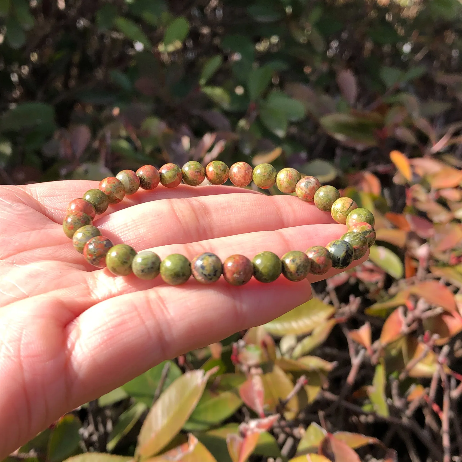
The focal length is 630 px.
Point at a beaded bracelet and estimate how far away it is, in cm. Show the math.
Position in the image: (210, 262)
Opposite edges: (62, 222), (374, 232)
Size in pixels = √((374 - 62)² + (232 - 222)²) = 312 px
True size ≈ 6.4 cm
Distance from the camera = focal length × true size / size in pixels = 630 × 6.4 / 312 = 12.9 cm
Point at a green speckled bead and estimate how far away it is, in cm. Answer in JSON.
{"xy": [206, 268], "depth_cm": 12.1}
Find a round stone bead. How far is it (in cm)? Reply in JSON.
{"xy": [97, 250], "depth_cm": 12.7}
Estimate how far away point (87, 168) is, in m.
0.159
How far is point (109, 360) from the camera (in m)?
0.107
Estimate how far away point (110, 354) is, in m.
0.107
